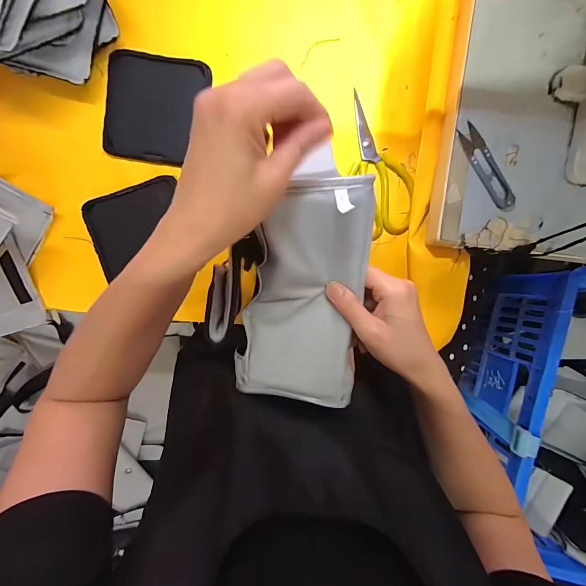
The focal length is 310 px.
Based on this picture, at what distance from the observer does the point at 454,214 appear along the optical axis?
1.170 feet

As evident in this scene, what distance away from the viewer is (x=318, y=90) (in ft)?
1.35

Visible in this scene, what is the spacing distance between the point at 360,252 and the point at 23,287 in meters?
0.42

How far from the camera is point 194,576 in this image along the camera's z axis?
17.6 centimetres

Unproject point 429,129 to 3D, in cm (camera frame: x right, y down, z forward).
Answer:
(16.8, -20.1, 38.6)

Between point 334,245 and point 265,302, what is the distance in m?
0.10

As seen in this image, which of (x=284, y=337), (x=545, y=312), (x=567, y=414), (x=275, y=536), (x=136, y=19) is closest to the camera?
(x=275, y=536)

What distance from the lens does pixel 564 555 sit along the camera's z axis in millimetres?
505

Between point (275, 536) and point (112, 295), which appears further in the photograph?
point (112, 295)

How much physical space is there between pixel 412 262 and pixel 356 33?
0.30 metres

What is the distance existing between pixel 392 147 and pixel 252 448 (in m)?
0.40

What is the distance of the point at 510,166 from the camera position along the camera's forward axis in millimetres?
351

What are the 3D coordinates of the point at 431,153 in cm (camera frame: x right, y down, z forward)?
(17.1, -17.2, 38.6)

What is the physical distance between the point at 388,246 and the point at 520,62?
237 mm

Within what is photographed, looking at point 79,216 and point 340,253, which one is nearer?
point 340,253

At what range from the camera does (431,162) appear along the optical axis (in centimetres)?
38.7

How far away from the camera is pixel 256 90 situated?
0.576 feet

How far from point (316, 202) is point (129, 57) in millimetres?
338

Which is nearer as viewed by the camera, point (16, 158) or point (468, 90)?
point (468, 90)

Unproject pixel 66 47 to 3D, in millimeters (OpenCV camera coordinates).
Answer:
(-255, -277, 354)

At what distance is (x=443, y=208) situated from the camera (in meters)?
0.36

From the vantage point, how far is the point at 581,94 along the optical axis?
0.34 meters

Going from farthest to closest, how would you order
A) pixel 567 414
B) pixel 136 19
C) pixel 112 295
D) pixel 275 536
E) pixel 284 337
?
pixel 567 414
pixel 136 19
pixel 284 337
pixel 112 295
pixel 275 536
